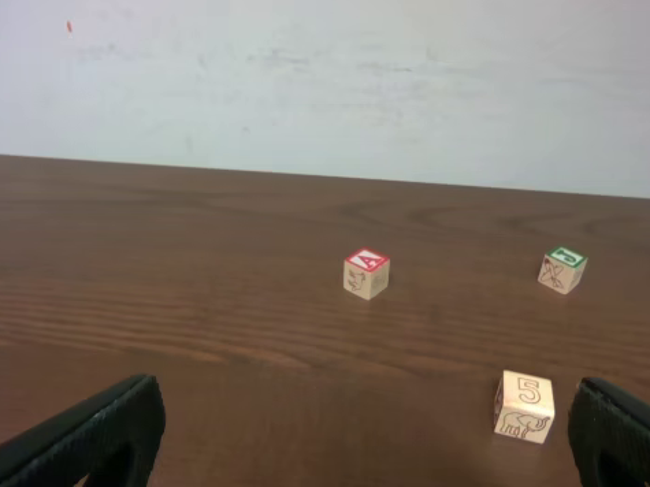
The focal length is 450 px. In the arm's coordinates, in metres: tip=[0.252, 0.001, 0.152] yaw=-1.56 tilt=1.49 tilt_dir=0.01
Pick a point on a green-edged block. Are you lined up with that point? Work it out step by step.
Green-edged block: pixel (565, 255)
Spot straight below the gripper: below the image
Gap right in the image ~ 0.199 m
Gap up in the image ~ 0.286 m
Image right, in the arm's axes = (cos(yaw), sin(yaw)) = (cos(-1.56), sin(-1.56)) = (0.011, -1.000)
Image up, in the arm's axes = (-sin(yaw), cos(yaw)) = (1.000, 0.011)
Move = gap right * image right + gap up * image up = 0.199 * (0.011, -1.000) + 0.286 * (1.000, 0.011) = (0.288, -0.196) m
New position = tip + move = (0.252, 0.001) + (0.288, -0.196) = (0.540, -0.195) m
Distance to move = sqrt(0.288**2 + (-0.196)**2) = 0.348 m
Lined up (within 0.02 m)? 0.348 >= 0.02, so no
